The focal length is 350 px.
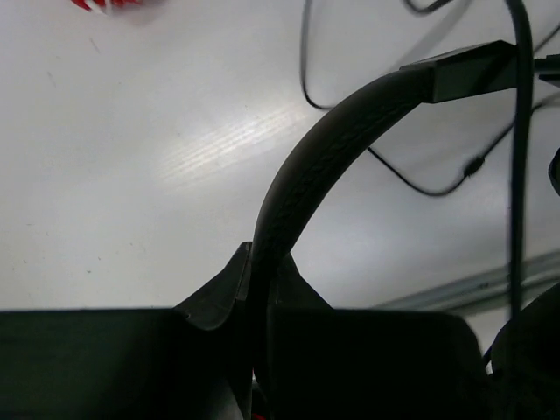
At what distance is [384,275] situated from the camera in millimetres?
380

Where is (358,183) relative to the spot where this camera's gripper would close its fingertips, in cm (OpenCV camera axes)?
(8.7, -4.7, 20.5)

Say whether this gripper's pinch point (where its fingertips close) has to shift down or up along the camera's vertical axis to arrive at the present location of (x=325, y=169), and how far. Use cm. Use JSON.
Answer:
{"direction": "up", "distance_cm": 2.9}

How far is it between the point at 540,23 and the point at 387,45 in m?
0.13

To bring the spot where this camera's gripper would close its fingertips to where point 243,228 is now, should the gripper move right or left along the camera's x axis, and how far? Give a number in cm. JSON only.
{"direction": "left", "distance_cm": 3.5}

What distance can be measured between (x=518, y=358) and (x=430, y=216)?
0.22 meters

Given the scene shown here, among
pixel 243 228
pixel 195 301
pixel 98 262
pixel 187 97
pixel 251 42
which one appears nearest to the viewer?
pixel 195 301

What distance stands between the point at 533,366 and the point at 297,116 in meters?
0.27

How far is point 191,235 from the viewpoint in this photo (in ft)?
1.31

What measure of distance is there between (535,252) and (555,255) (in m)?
0.02

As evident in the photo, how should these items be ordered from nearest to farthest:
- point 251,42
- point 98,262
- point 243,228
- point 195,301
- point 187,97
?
1. point 195,301
2. point 251,42
3. point 187,97
4. point 243,228
5. point 98,262

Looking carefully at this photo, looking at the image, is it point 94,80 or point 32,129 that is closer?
point 94,80

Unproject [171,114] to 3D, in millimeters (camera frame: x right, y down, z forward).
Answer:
(-115, -104, 361)

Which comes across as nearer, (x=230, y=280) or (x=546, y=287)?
(x=230, y=280)

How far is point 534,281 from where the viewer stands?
0.36m

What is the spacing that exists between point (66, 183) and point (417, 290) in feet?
1.39

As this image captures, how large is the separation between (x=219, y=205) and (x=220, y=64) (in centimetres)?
14.6

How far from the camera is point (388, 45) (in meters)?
0.32

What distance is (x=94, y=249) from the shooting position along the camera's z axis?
16.60 inches

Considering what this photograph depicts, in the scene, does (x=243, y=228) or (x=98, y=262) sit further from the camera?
(x=98, y=262)

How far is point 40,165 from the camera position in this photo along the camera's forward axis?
1.307ft

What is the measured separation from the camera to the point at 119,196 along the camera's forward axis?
0.40 meters

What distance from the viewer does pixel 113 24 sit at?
0.34 metres

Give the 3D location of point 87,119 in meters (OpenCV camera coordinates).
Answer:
(-0.211, -0.103, 0.375)

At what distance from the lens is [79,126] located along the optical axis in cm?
37.8

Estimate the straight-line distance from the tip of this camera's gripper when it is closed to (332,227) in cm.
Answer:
23.1

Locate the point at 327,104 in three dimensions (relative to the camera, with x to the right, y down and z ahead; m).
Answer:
(0.047, -0.107, 0.337)
